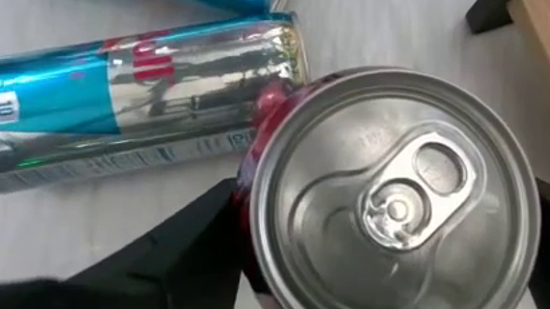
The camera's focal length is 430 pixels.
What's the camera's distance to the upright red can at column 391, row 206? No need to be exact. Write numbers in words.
eight centimetres
